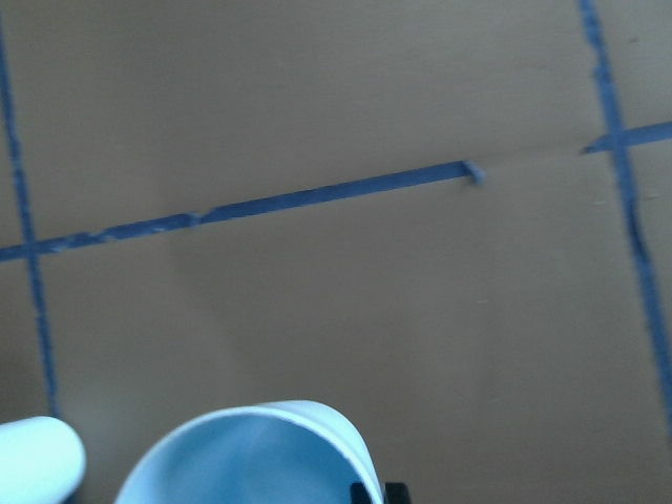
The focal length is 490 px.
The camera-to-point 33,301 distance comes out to 0.344 m.
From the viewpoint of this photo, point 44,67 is 0.346 m away.
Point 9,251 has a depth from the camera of 0.347 m.
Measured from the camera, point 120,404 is 0.333 m away.
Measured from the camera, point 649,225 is 0.288 m away.
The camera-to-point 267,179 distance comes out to 0.322 m.
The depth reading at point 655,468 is 0.285 m.
